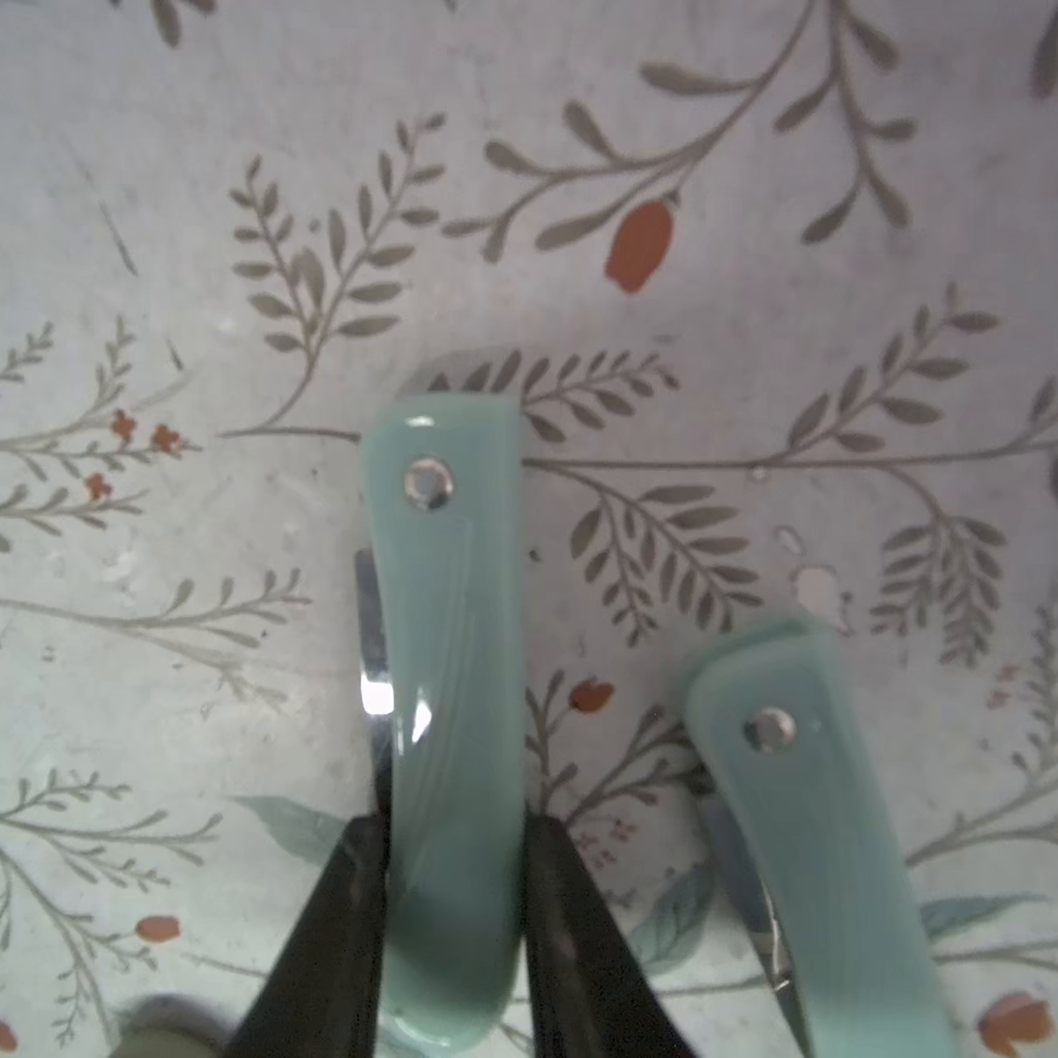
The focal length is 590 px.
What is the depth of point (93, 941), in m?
0.11
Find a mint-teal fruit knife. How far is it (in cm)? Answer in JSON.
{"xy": [793, 813], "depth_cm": 8.6}
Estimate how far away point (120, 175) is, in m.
0.08
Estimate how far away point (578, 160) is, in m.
0.08
